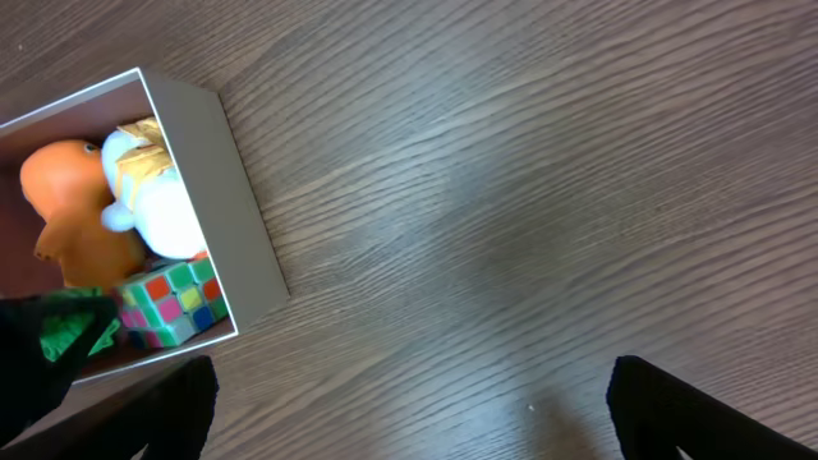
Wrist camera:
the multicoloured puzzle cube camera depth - 0.32 m.
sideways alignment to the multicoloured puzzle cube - 0.18 m to the left.
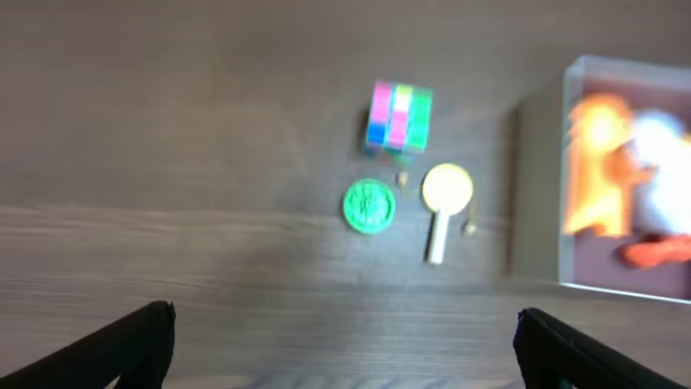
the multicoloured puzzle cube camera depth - 0.33 m.
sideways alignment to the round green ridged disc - 0.02 m to the right.
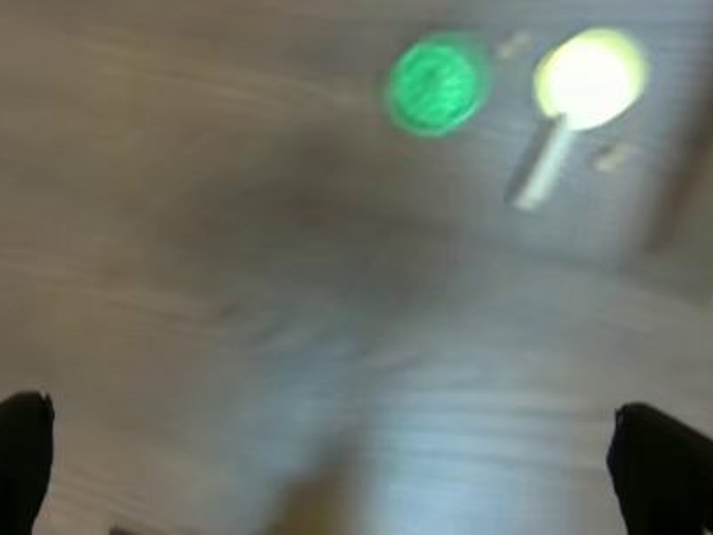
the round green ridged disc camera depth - 0.32 m.
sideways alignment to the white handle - 0.12 m to the right.
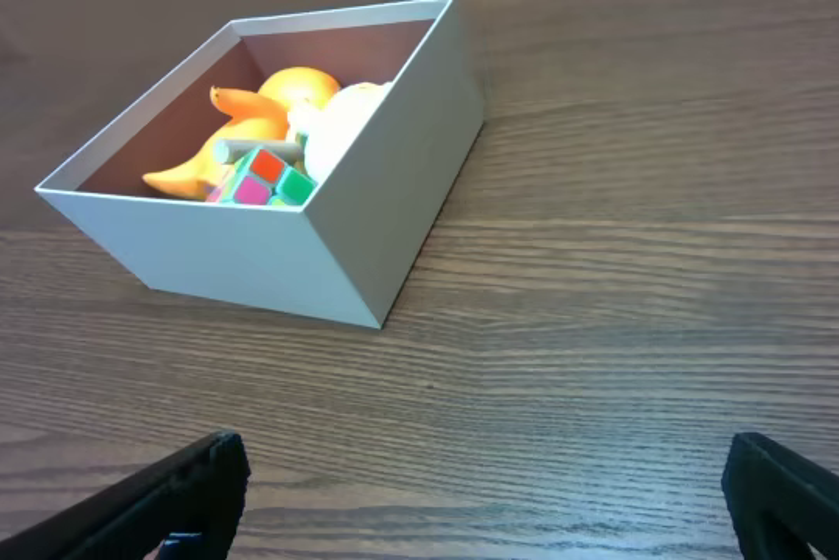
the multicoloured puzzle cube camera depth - 0.27 m.
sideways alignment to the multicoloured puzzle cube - 0.12 m to the left.
